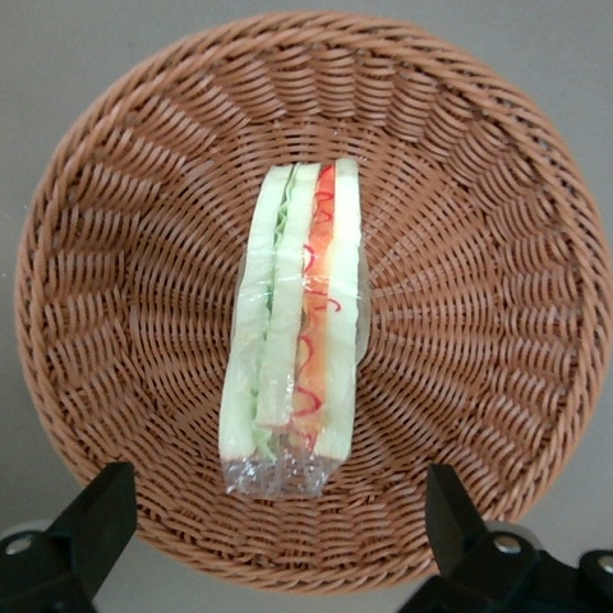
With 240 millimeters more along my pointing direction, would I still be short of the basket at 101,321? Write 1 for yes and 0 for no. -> 0
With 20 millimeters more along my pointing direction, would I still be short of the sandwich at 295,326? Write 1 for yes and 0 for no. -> 1
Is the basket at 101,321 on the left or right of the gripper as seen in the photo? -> From what I can see, left.
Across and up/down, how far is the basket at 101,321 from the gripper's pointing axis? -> Go 110 millimeters to the left and 29 millimeters up.
